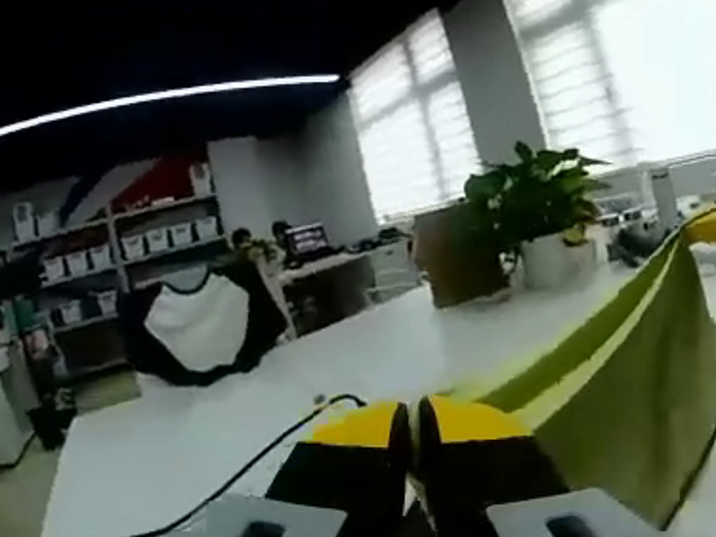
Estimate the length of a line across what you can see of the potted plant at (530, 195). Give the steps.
True size ≈ 32.7 cm
Edge pixels: (523, 277), (535, 151)
Size in the image = √((535 − 523)² + (277 − 151)²) = 127 px
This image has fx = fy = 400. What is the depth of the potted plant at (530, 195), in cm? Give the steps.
Distance from the camera = focal length × true size ÷ size in the image = 400 × 32.7 ÷ 127 = 103.0 cm
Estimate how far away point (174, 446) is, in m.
0.499
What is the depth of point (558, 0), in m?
2.353
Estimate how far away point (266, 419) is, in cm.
58.2
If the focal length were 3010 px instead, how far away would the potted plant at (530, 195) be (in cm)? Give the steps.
Distance from the camera = focal length × true size ÷ size in the image = 3010 × 32.7 ÷ 127 = 775.0 cm
